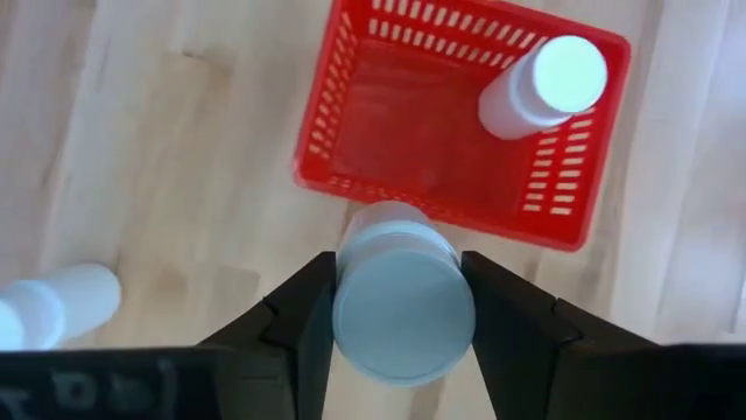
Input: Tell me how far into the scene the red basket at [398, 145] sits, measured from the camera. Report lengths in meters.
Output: The red basket at [398, 145] sits about 0.238 meters away.
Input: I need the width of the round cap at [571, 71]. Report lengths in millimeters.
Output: Around 33 millimeters across.
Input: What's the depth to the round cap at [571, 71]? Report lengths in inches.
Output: Depth: 6.8 inches.
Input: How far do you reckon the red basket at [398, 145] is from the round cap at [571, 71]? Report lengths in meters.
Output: Approximately 0.102 meters.
